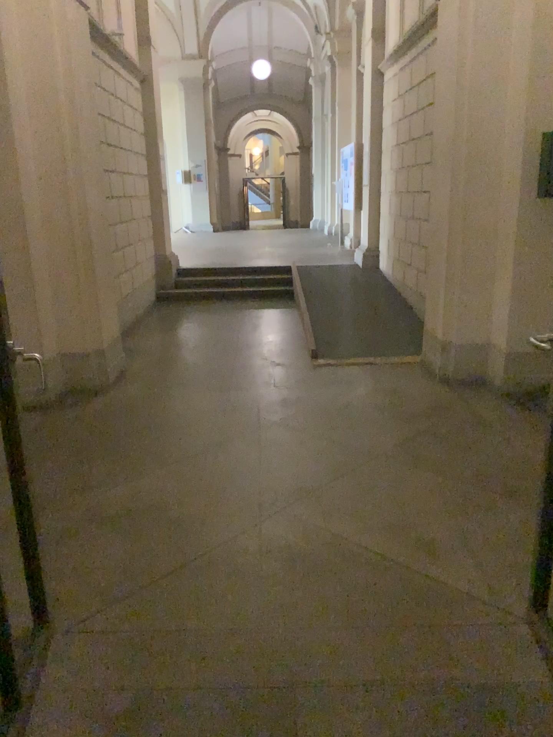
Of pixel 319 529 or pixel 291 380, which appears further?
pixel 291 380

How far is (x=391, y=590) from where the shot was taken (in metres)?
2.33

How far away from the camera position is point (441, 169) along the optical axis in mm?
4621

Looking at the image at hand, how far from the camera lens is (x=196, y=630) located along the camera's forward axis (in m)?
2.14

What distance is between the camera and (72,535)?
2.75 m

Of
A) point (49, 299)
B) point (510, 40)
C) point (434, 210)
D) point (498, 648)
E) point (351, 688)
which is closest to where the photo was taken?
point (351, 688)

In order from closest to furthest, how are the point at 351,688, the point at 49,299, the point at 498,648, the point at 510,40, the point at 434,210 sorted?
the point at 351,688
the point at 498,648
the point at 510,40
the point at 49,299
the point at 434,210

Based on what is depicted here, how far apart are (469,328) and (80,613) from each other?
3443mm

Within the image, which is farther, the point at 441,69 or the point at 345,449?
the point at 441,69

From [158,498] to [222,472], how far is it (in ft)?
1.34

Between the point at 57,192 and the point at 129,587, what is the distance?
118 inches

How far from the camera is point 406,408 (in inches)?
167

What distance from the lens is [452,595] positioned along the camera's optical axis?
2289 mm

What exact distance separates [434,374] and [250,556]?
113 inches

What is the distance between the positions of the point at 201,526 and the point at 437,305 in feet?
9.27

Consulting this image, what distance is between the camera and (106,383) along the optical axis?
491cm

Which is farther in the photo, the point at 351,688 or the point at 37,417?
the point at 37,417

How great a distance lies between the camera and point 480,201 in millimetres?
4367

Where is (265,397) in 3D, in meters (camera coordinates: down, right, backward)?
(0.27, -0.08, -4.53)

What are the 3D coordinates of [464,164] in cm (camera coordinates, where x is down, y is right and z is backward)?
(-141, 136, -440)

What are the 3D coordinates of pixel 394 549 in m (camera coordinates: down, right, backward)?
(0.80, 0.51, -2.59)

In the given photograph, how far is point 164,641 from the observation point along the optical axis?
209 centimetres

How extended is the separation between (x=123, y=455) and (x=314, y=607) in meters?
1.74
